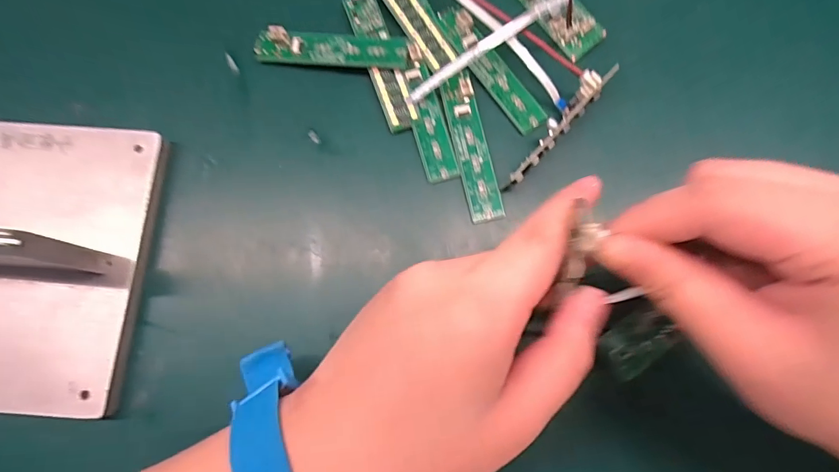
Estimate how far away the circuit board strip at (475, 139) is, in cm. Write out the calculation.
Opposite edges: (453, 76), (489, 220)
Physical span ≈ 7.8 cm
Apparent span = √((489 − 453)² + (220 − 76)²) = 148 px
Focal length ≈ 440 px
Distance = focal length × physical span ÷ apparent span = 440 × 7.8 ÷ 148 = 23.2 cm
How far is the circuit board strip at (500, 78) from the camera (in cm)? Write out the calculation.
Opposite edges: (443, 9), (536, 128)
Physical span ≈ 8.3 cm
Apparent span = √((536 − 443)² + (128 − 9)²) = 151 px
Distance = focal length × physical span ÷ apparent span = 440 × 8.3 ÷ 151 = 24.2 cm
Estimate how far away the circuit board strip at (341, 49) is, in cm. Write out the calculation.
Opposite edges: (254, 43), (409, 52)
Physical span ≈ 8.4 cm
Apparent span = √((409 − 254)² + (52 − 43)²) = 155 px
Distance = focal length × physical span ÷ apparent span = 440 × 8.4 ÷ 155 = 23.8 cm
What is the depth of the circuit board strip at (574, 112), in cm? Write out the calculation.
Opposite edges: (594, 70), (506, 191)
Physical span ≈ 7.7 cm
Apparent span = √((594 − 506)² + (191 − 70)²) = 150 px
Distance = focal length × physical span ÷ apparent span = 440 × 7.7 ÷ 150 = 22.6 cm
